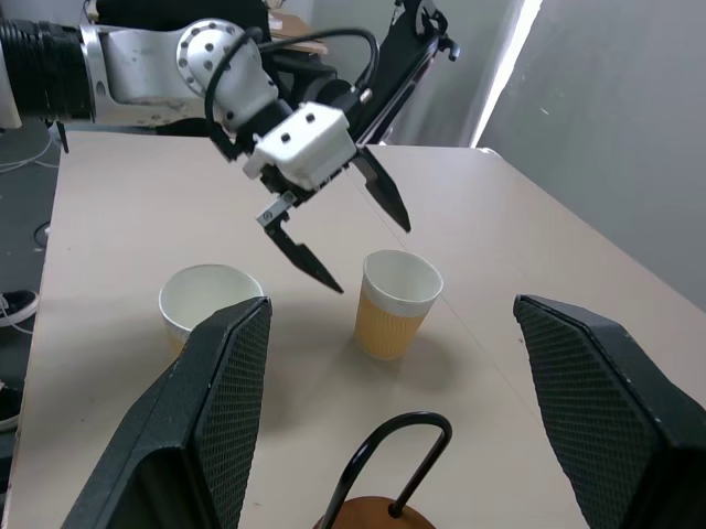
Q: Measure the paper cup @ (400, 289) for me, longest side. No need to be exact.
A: About 10 cm.
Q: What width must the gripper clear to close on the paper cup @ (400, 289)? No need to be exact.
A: About 6 cm.
